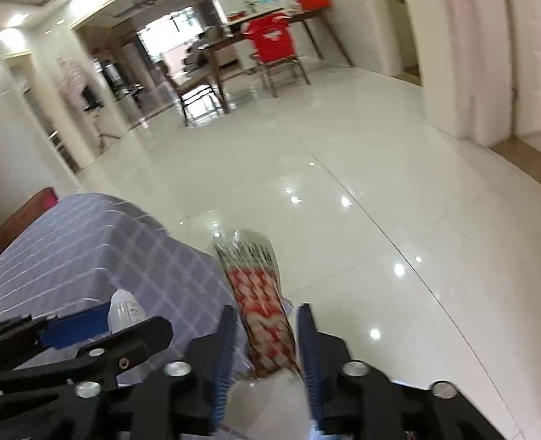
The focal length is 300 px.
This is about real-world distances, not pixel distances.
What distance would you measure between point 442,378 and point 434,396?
2.569 feet

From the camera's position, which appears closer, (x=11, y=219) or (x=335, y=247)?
(x=335, y=247)

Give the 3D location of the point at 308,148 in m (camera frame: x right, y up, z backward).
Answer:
(0.224, 0.418, -1.702)

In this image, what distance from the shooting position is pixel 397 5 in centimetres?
184.6

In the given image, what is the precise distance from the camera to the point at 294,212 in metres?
1.318

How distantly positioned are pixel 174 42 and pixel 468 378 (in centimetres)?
538.4

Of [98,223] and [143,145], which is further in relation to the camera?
[143,145]

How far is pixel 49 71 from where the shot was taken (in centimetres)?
292.8

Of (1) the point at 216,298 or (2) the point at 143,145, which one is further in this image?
(2) the point at 143,145

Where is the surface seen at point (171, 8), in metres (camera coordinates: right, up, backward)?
(-1.606, 3.551, -3.829)

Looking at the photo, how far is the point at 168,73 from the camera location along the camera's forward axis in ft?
8.953

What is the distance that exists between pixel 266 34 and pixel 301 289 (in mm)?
2247

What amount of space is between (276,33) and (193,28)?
8.930 feet

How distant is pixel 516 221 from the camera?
848mm

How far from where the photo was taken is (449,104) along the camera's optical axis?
122.1cm

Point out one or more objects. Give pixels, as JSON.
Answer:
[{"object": "wrapper", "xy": [263, 308]}]

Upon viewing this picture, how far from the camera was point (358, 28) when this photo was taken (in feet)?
7.246

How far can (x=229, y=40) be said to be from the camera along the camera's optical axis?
2.424 meters
